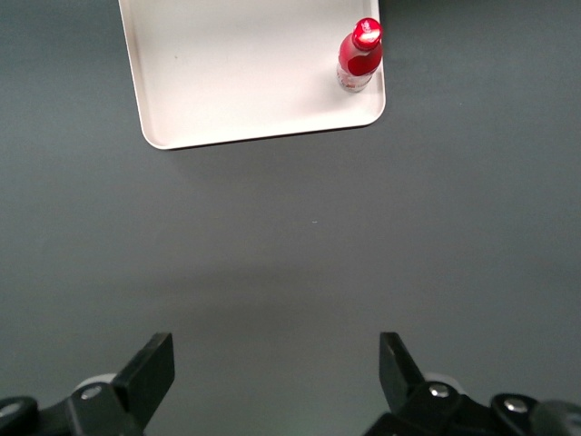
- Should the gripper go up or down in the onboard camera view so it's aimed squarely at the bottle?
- Up.
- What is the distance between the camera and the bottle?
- About 0.380 metres.
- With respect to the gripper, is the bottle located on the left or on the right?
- Right.
